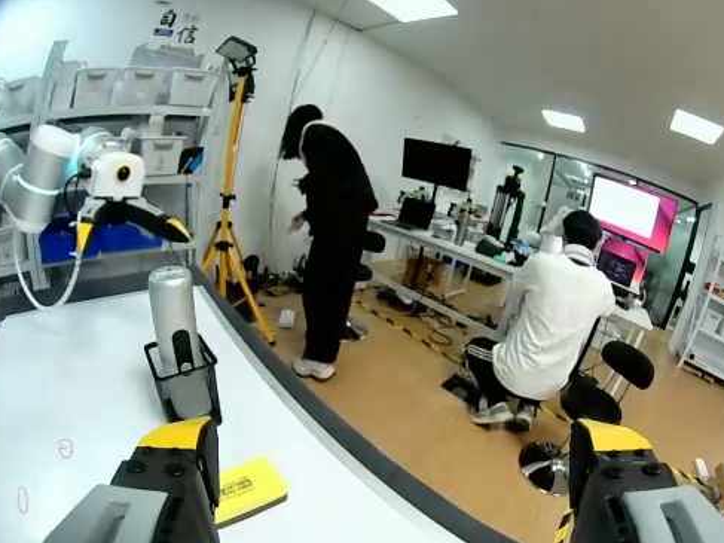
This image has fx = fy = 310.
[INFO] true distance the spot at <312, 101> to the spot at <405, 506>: 3.12 m
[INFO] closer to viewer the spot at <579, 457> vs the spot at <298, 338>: The spot at <579, 457>
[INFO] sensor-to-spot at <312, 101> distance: 2.69 m
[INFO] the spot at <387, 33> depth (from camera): 2.80 m
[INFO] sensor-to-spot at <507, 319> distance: 1.66 m
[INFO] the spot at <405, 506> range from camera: 0.26 m
